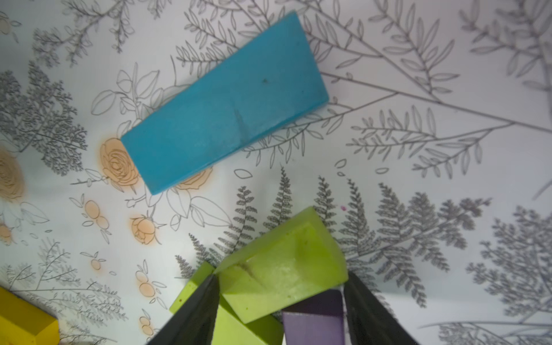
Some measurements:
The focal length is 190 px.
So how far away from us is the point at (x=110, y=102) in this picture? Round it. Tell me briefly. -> 10 cm.
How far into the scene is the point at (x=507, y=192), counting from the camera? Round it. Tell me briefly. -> The point at (x=507, y=192) sits about 7 cm away.
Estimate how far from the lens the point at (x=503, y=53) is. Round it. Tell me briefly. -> About 6 cm from the camera.
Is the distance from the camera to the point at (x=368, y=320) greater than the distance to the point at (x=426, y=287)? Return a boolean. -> false
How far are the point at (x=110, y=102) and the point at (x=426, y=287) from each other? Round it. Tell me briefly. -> It comes to 18 cm.
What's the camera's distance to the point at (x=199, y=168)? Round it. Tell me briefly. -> 8 cm from the camera.
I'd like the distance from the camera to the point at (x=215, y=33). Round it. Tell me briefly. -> I'd say 8 cm.
